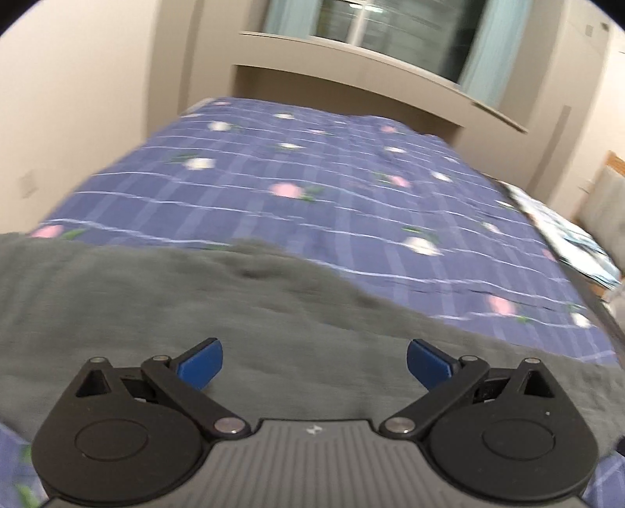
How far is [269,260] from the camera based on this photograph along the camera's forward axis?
24.5 centimetres

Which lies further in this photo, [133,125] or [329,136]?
[133,125]

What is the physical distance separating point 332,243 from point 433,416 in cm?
30.9

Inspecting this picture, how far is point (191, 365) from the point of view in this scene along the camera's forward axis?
10.3cm

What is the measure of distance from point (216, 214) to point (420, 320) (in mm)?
266

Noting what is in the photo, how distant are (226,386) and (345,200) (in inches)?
14.17

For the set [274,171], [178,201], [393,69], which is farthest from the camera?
[393,69]

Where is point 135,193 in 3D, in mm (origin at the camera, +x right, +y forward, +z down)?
(-251, 339, -107)

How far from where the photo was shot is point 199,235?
31.0 centimetres

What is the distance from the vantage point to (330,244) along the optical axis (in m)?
0.36

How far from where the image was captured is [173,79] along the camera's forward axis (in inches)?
49.10

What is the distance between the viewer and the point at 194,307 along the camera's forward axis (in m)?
0.21

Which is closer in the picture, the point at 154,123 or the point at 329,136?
the point at 329,136

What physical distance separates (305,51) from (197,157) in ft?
3.97

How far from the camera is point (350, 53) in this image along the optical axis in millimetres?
1210

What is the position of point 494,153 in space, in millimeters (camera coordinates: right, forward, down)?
(1169, 1524, -764)

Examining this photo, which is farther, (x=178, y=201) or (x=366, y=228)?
(x=366, y=228)

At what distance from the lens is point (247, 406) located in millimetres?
169

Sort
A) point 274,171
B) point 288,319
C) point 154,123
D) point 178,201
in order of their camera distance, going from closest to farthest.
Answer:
point 288,319 → point 178,201 → point 274,171 → point 154,123

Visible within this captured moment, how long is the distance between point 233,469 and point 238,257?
209 mm

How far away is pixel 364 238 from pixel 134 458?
0.37 m

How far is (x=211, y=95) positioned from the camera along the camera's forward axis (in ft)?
4.39

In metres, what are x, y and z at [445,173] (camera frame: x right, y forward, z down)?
(0.379, 0.752, -0.282)
